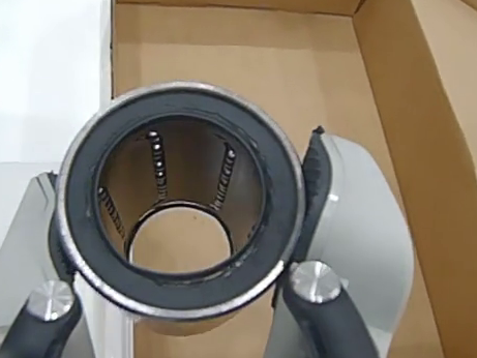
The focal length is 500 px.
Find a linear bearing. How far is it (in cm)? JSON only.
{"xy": [181, 290], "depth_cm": 10.1}
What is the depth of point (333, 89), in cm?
38.5
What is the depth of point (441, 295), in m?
0.309
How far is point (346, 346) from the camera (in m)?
0.078
